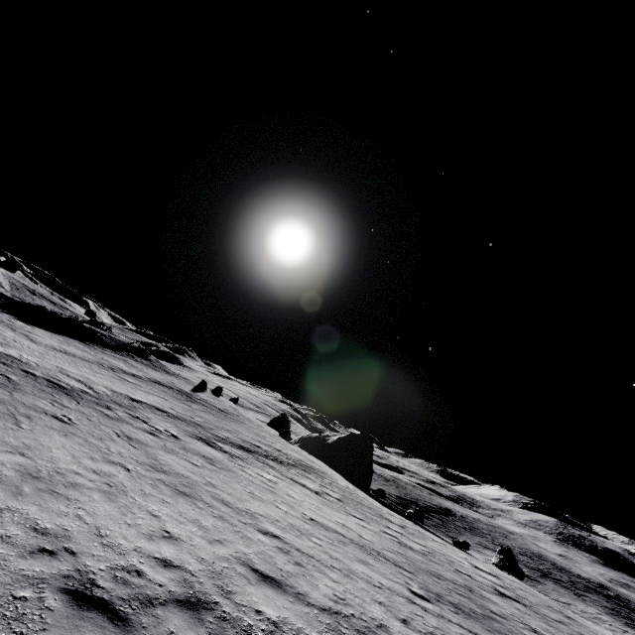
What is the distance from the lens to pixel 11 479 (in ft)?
23.2

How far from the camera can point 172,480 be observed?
1115 centimetres

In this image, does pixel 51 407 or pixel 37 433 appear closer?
pixel 37 433

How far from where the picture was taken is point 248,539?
9492 mm

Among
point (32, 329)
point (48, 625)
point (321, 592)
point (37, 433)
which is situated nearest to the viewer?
point (48, 625)

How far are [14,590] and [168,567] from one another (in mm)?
2705

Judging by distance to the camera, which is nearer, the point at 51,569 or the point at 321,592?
the point at 51,569

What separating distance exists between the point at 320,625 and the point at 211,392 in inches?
1798

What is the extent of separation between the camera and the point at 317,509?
1598 cm

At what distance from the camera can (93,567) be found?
5719mm

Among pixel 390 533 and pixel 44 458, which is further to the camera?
pixel 390 533

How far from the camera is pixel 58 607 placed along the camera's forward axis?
466 centimetres

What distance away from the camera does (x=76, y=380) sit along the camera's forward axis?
19.5 meters

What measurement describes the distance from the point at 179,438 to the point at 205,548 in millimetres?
10435

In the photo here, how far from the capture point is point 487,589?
50.5 feet

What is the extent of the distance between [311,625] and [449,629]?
5.79 meters

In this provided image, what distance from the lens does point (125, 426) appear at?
48.9 ft

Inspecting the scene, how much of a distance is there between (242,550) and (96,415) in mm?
10103

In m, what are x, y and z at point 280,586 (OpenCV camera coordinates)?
(-0.92, 6.63, 7.81)

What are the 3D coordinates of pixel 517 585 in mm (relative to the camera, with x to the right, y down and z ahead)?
(11767, 15797, 18688)

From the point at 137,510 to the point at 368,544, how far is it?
1054cm

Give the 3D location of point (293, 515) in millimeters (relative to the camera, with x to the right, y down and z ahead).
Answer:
(-1026, 8358, 13406)

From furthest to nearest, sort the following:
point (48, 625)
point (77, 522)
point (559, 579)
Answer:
point (559, 579)
point (77, 522)
point (48, 625)
